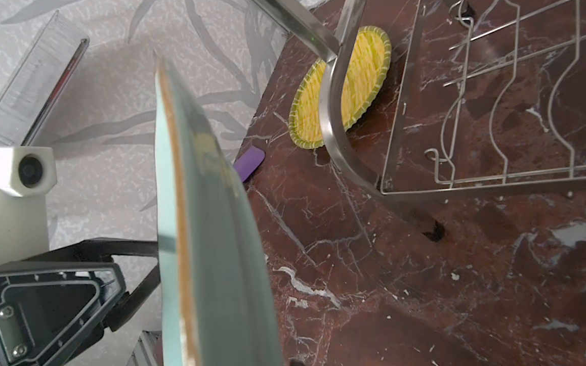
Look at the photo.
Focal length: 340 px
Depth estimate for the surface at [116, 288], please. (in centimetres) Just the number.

17.8

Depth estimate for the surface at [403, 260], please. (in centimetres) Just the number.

32.3

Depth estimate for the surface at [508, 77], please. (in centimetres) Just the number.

32.5

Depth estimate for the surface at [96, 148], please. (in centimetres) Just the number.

61.8

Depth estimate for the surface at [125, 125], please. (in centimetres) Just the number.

64.5

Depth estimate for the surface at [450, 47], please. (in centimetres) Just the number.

38.9

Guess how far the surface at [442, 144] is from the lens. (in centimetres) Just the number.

34.1

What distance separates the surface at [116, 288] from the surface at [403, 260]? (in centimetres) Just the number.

24.3

